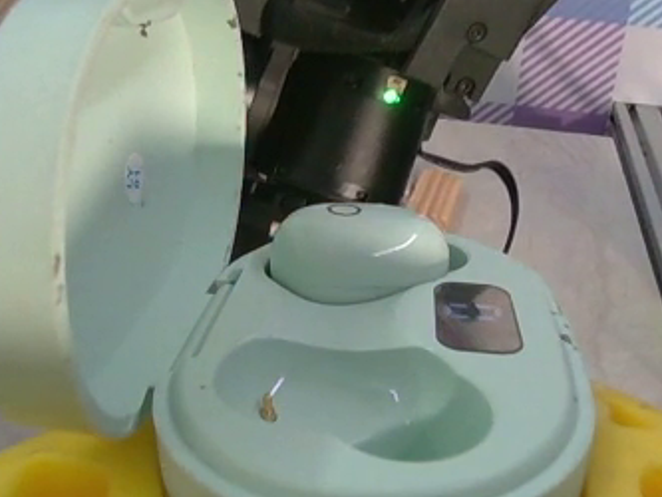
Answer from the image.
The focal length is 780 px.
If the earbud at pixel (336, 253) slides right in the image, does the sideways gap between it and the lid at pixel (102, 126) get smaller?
no
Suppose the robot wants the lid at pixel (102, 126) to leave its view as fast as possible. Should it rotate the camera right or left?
right
